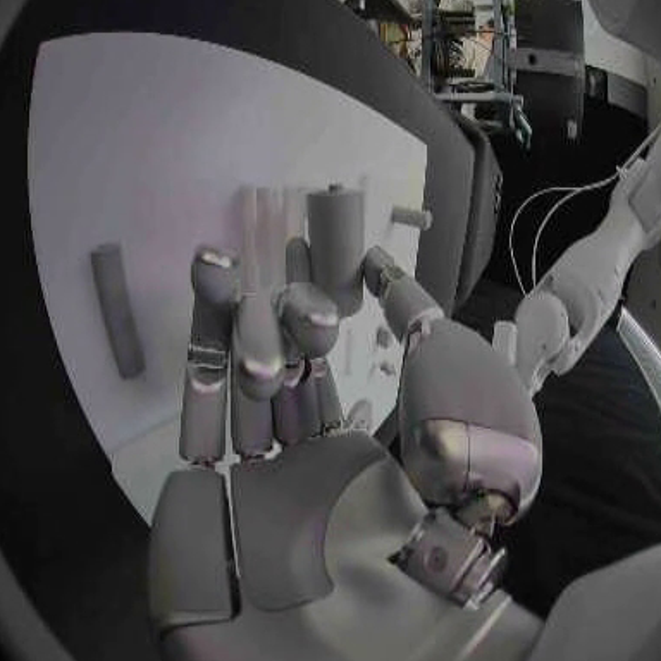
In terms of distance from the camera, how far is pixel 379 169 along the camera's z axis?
0.622 ft

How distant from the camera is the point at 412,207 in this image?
26.0 cm

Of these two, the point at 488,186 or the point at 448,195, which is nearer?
the point at 448,195

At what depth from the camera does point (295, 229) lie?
5.77 inches

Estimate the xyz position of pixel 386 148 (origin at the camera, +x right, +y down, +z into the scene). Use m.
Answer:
(0.053, -0.140, 0.189)

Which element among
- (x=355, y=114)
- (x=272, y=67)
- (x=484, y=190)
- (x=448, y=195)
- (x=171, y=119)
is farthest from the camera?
(x=484, y=190)

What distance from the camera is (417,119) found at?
0.727 ft

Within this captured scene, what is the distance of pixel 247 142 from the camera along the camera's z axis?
0.104 meters

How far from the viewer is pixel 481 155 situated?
654 millimetres

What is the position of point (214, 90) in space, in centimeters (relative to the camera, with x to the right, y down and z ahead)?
(-6.1, -9.4, 8.2)

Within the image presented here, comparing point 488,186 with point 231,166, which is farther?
point 488,186

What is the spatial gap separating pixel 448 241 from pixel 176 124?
0.492m

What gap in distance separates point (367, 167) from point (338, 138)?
0.136ft

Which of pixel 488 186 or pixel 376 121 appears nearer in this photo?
pixel 376 121

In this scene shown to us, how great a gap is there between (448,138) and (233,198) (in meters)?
0.387

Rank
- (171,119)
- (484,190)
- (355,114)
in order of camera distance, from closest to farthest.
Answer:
(171,119) < (355,114) < (484,190)

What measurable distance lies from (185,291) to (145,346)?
32mm

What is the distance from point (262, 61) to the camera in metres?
0.090

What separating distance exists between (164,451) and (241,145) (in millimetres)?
155

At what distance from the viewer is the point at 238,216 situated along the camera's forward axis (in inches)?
4.60

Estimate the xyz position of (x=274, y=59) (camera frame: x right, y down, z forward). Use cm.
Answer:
(-3.6, -12.7, 9.6)

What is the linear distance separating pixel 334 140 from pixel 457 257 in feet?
1.675

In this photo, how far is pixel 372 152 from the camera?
0.176 meters
